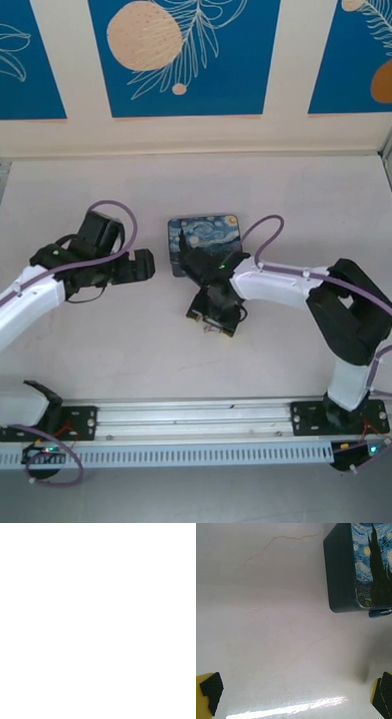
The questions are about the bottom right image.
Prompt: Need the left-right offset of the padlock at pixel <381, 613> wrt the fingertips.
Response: 13.1 cm right

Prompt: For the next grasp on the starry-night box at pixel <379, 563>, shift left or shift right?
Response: Right

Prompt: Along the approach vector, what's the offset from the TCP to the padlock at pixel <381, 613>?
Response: ~16.7 cm

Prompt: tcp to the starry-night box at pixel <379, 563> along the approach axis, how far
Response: ~13.4 cm

